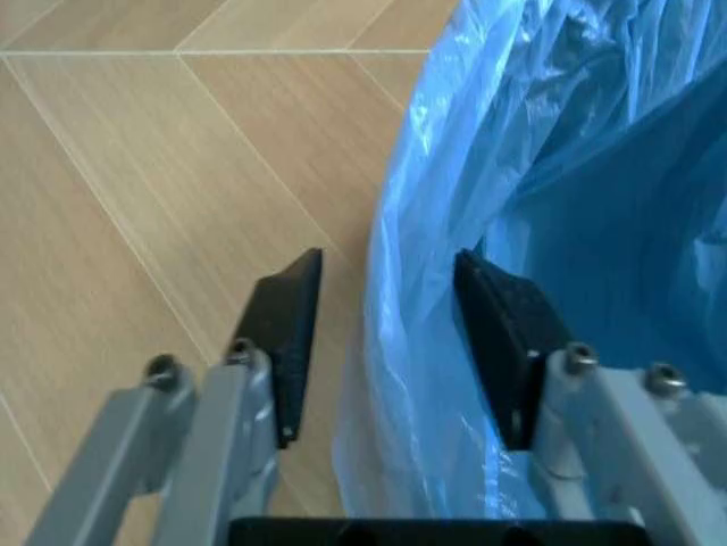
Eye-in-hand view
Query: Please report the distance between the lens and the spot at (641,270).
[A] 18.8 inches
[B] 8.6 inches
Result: [B]
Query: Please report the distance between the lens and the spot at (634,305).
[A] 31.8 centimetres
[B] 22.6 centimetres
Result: [B]
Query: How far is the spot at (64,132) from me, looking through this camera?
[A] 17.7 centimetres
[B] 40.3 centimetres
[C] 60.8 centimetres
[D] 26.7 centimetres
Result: [B]
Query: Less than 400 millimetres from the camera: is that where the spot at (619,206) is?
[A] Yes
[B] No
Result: [A]
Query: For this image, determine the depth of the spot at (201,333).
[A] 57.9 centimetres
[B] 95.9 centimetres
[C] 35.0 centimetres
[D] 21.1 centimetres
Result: [C]
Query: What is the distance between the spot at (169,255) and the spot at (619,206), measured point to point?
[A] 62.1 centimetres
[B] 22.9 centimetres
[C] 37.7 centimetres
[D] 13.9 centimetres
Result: [C]
